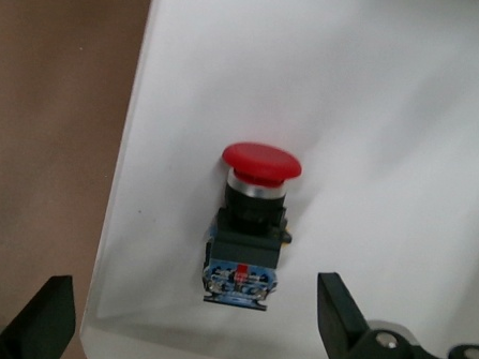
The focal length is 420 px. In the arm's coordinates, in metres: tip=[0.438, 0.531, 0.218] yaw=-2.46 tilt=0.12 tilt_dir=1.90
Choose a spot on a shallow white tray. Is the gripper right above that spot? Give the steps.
Shallow white tray: at (360, 63)
Going straight down, the gripper lands at: (207, 209)
Offset right in the picture ≈ 0.079 m
Offset up in the picture ≈ 0.079 m
Picture right, in the arm's axes = (cos(yaw), sin(yaw)) = (cos(-2.46), sin(-2.46)) = (-0.777, -0.630)
Picture up, in the arm's axes = (-sin(yaw), cos(yaw)) = (0.630, -0.777)
Move = offset right × picture right + offset up × picture up = 0.079 × (-0.777, -0.630) + 0.079 × (0.630, -0.777) = (-0.012, -0.111) m
Goal = tip + move = (0.438, 0.531) + (-0.012, -0.111) = (0.426, 0.420) m
Length of the move = √((-0.012)² + (-0.111)²) = 0.112 m
Lined up (within 0.02 m)? 0.112 ≥ 0.02, so no
